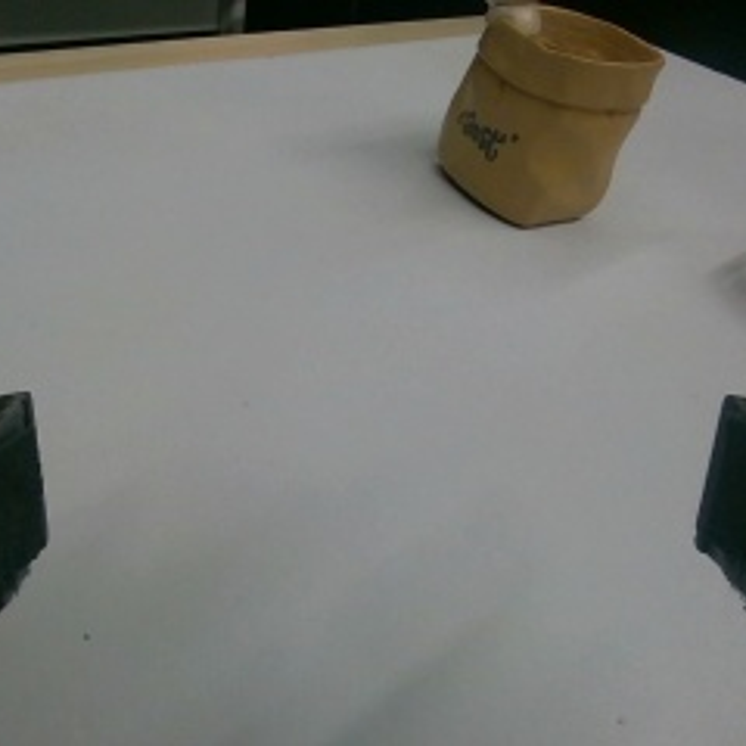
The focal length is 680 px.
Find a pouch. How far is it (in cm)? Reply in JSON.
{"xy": [545, 116], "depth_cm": 28.1}
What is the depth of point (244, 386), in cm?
21.5
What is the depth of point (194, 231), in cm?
27.6
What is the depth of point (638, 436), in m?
0.23
